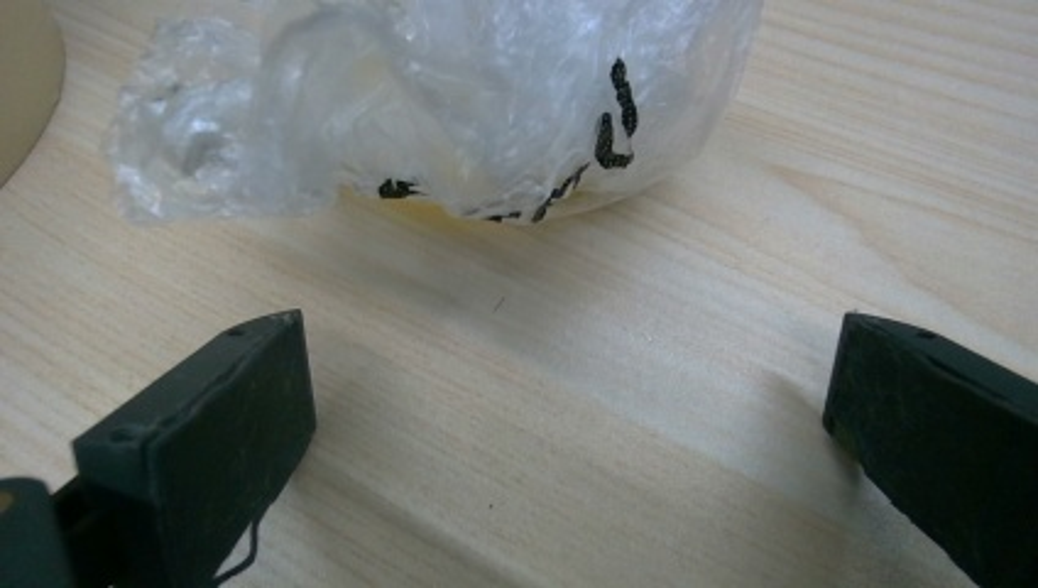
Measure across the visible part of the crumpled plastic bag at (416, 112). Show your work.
Actual size ≈ 9.9 cm
Endpoints: (116, 112), (720, 112)
Size in pixels = 720 - 116 = 604 px
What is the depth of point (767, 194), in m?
0.12
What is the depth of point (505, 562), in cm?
8.9
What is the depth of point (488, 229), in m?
0.12
